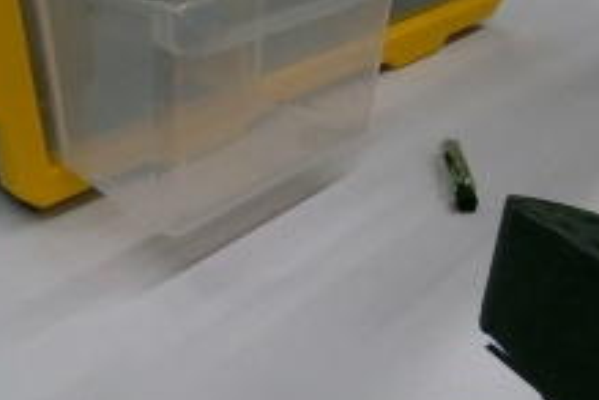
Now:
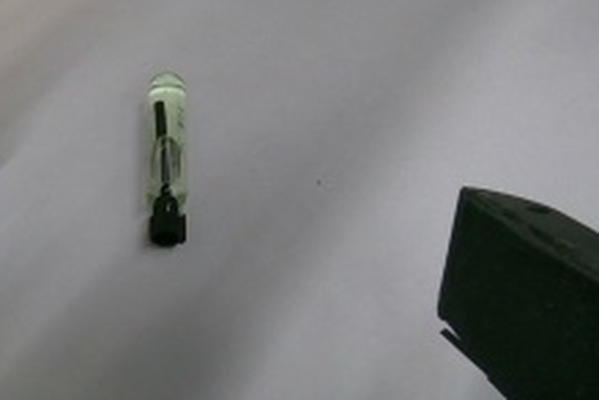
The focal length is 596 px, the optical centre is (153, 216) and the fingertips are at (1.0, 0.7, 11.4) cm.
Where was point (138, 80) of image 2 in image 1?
[426, 149]
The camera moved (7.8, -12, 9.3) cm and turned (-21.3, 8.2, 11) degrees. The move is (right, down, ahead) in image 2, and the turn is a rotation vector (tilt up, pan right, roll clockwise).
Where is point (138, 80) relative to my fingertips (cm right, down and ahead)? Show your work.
In image 1: (426, 149)
Lens distortion: small
Without the rotation = (426, 149) rotated by (21.3, -8.2, -11) degrees = (316, -135)
Disparity in y = -135 - 80 = -215 px
Pixels from centre = -135 - 216 = -351 px
Depth = (focal length × move down - pixels from centre × move ahead) / disparity = (596 × (-12) - (-351) × 9.3) / (-215) = (-7152 - (-3264.3)) / (-215) = -3887.7 / (-215) = 18.1 cm
Right of the camera = (x - centre x) × depth / focal length = (138 - 153) × 18.1 / 596 = -0.5 cm
Down from the camera = (y - centre y) × depth / focal length = (80 - 216) × 18.1 / 596 = -4.1 cm
From the fingertips = (right, down, depth) - fingertips = (-0.5, -4.1, 18.1) - (1.0, 0.7, 11.4) = (-1.5, -4.8, 6.7) cm
Would closing now pinch that exact spot? no
